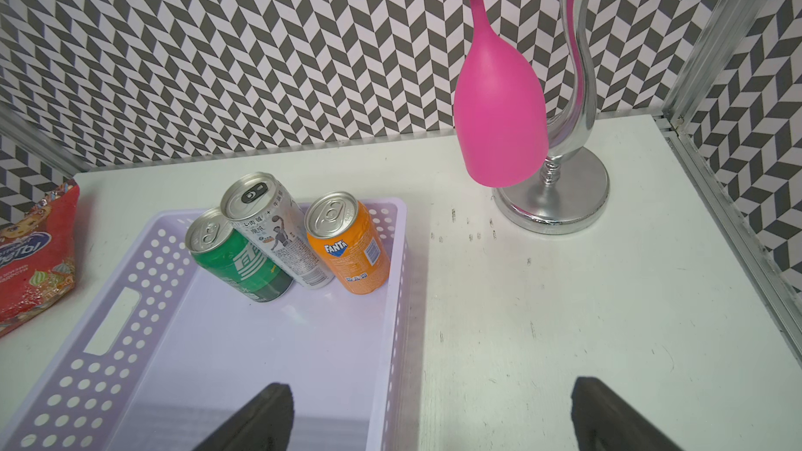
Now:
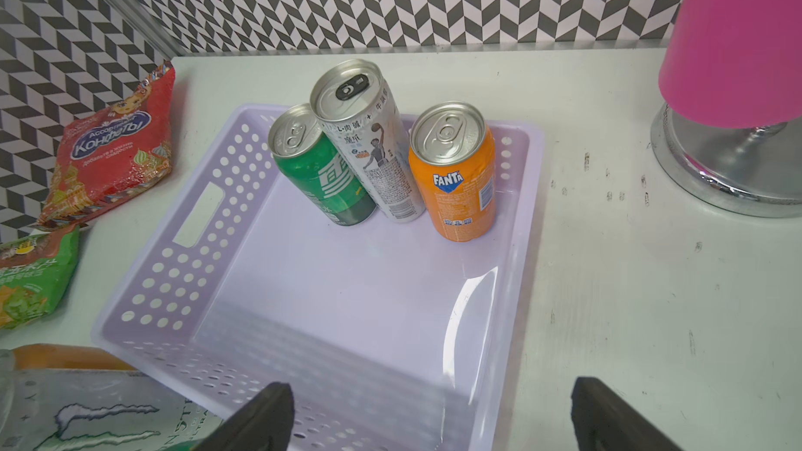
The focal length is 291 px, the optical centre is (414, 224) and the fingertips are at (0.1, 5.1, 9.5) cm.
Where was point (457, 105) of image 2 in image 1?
[337, 193]
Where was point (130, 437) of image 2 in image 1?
out of view
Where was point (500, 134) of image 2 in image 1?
[378, 207]
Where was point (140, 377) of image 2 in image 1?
out of view
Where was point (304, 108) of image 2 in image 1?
[217, 210]
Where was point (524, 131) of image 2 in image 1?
[393, 203]
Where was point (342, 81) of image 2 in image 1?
[246, 189]
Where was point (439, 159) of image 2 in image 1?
[327, 233]
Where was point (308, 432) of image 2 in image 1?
out of view
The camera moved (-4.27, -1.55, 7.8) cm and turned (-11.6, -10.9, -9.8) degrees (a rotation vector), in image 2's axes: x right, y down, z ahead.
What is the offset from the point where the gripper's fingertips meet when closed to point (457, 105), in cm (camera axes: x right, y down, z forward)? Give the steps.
Same point in image 1: (337, 193)
Lens distortion: small
Corrected for the turn = (337, 193) rotated by (11.6, 10.9, 9.8) degrees = (403, 125)
Parallax in x = 403 - 457 = -54 px
Pixels from centre = 403 - 414 = -11 px
Depth = (focal length * move right - pixels from centre * move ahead) / parallax = (291 * (-4.27) - (-11) * 7.8) / (-54) = (-1242.57 - (-85.8)) / (-54) = -1156.77 / (-54) = 21.4 cm
Right of the camera: about 3.2 cm
Down from the camera: about -8.2 cm
Offset = (right, down, depth) - fingertips = (3.2, -8.2, 21.4) - (0.1, 5.1, 9.5) = (3.1, -13.3, 11.9) cm
Is that point where the fingertips would close? no
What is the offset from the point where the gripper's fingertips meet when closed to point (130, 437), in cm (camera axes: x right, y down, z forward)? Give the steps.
Same point in image 1: out of view, so can't triangulate
Depth by eye: about 20.0 cm
Right of the camera: about -19.7 cm
Down from the camera: about 13.7 cm
Offset = (right, down, depth) - fingertips = (-19.7, 13.7, 20.0) - (0.1, 5.1, 9.5) = (-19.8, 8.6, 10.5) cm
Is that point where the fingertips would close? no
